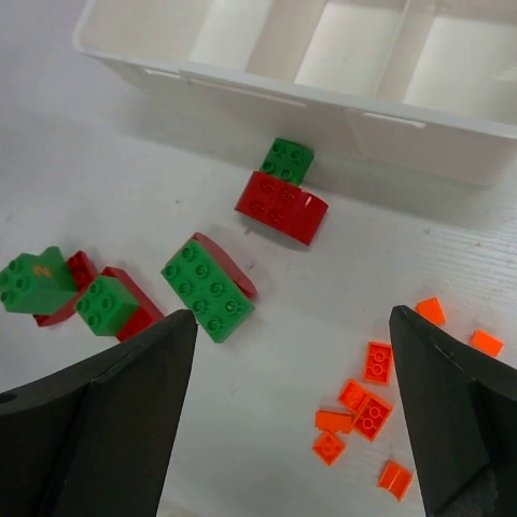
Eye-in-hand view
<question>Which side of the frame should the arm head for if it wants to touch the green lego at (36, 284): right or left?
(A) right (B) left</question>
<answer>(B) left</answer>
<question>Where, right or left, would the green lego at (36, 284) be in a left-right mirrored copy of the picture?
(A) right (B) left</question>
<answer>(A) right</answer>
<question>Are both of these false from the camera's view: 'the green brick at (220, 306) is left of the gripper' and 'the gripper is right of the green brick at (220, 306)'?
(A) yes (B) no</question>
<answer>(B) no</answer>
